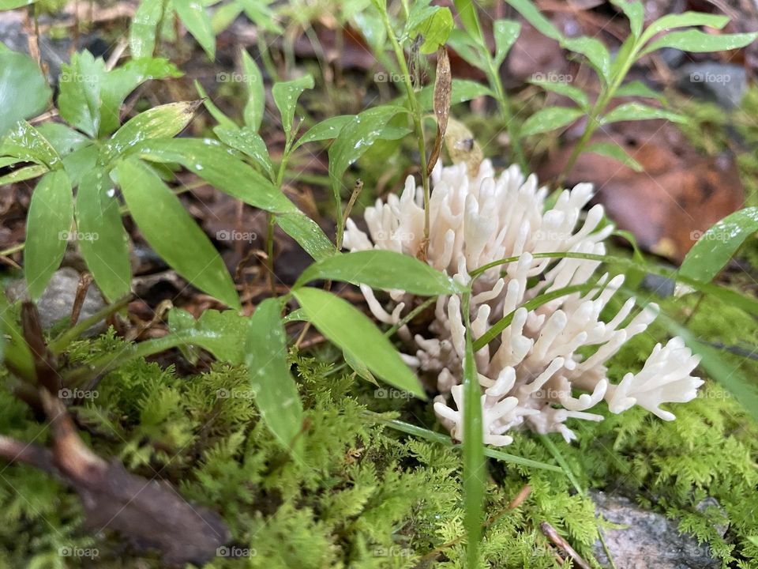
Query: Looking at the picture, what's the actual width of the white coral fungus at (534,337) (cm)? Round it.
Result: About 10 centimeters.
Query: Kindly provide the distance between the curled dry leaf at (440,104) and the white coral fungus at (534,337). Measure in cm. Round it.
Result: It comes to 7 centimeters.
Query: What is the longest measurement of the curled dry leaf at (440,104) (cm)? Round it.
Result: Looks like 3 centimeters.
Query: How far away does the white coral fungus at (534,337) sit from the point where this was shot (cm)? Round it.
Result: I'd estimate 23 centimeters.
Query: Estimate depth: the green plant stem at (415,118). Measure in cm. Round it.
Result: Looks like 20 centimeters.
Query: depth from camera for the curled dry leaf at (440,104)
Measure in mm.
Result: Maybe 202 millimeters.
